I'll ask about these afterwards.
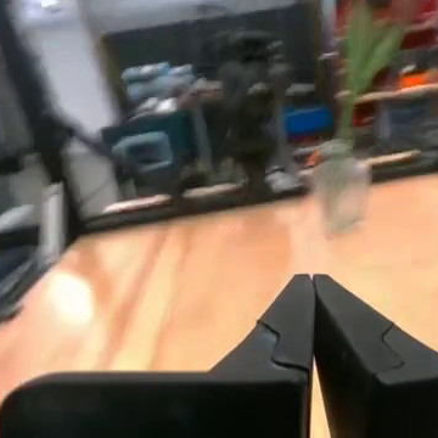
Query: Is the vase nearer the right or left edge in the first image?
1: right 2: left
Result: 1
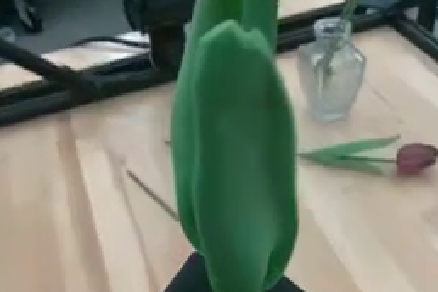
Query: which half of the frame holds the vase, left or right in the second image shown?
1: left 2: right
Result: 2
